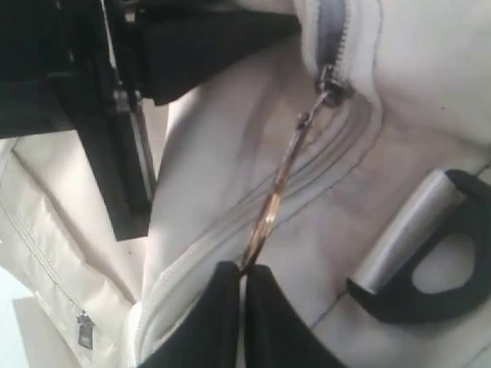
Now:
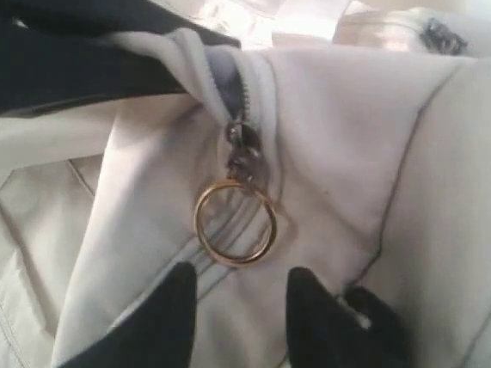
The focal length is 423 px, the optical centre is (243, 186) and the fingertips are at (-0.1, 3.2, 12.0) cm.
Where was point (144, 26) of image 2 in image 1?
out of view
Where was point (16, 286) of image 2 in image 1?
[50, 228]
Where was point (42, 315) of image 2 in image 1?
[79, 250]
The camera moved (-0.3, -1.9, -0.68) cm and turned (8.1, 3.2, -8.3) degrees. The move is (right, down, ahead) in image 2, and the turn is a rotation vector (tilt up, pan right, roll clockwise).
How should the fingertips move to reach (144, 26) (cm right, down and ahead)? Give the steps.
Match in image 1: out of view, so can't triangulate
Depth by eye ≈ 12.0 cm
Right of the camera = (x − centre x) × depth / focal length = (144 − 243) × 12.0 / 423 = -2.8 cm
Down from the camera = (y − centre y) × depth / focal length = (26 − 186) × 12.0 / 423 = -4.5 cm
From the fingertips = (right, down, depth) − fingertips = (-2.8, -4.5, 12.0) − (-0.1, 3.2, 12.0) = (-2.7, -7.7, 0.0) cm
Between the fingers? no
